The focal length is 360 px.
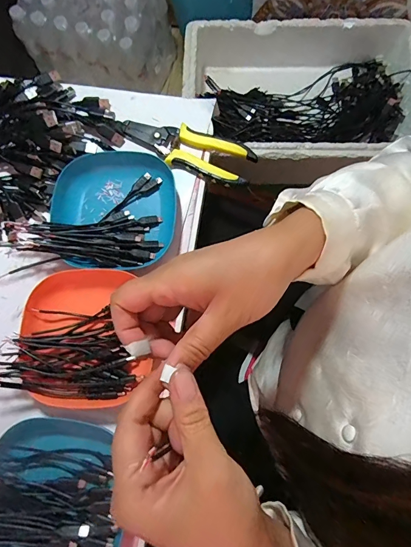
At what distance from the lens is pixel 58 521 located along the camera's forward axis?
35.2cm

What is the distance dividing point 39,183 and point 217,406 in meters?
0.450

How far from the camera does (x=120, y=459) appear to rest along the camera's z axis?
0.666ft

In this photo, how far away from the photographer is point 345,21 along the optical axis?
0.635 meters

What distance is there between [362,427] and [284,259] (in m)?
0.127

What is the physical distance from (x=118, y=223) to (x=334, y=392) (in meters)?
0.285

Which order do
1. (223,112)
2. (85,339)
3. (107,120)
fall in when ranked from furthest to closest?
(223,112) > (107,120) > (85,339)

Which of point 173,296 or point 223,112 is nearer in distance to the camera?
point 173,296

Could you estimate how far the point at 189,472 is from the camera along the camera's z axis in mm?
202

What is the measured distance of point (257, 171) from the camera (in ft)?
2.260

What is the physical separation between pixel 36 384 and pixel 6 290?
121mm

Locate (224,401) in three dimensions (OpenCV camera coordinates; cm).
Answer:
(3.4, 21.9, 62.6)

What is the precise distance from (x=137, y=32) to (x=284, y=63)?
36.8cm

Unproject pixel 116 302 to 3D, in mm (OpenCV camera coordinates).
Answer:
(-60, 19, 241)

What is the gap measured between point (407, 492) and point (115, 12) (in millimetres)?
1008

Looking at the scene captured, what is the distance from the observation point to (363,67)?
71.3cm

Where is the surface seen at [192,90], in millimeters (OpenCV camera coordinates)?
(-23, -329, 623)

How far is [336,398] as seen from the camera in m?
0.275

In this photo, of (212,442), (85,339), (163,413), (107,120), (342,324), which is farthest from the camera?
(107,120)

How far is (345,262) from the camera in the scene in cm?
27.7

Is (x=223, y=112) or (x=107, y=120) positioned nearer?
(x=107, y=120)

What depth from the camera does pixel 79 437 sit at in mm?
375

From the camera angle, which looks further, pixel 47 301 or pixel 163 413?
pixel 47 301
